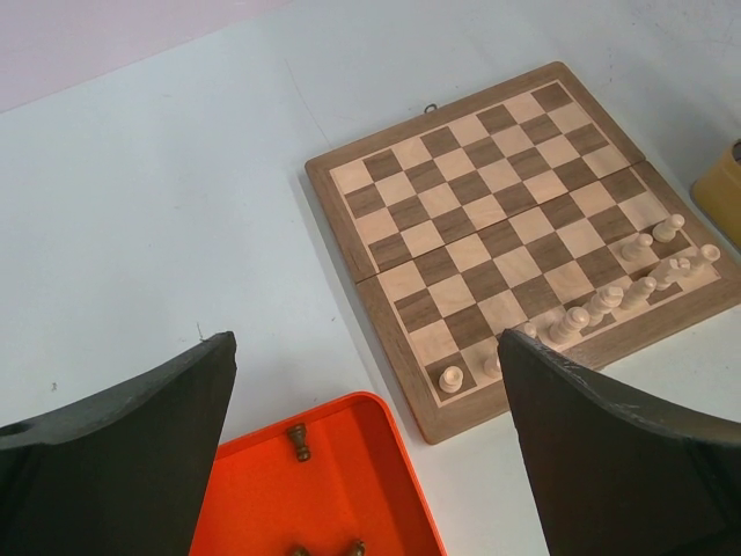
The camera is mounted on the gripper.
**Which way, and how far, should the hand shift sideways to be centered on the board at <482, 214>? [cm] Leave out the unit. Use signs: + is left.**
-9.8

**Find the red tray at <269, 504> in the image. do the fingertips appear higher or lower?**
Higher

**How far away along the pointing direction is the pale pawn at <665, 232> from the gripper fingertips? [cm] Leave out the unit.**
18.0

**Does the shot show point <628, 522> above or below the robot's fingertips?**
Below

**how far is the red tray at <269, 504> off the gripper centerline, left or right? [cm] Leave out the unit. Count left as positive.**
7.9

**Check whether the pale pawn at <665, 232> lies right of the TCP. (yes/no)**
Yes

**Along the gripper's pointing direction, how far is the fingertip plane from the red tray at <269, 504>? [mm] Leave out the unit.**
6

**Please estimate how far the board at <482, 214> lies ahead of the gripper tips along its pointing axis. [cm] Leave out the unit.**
21.8

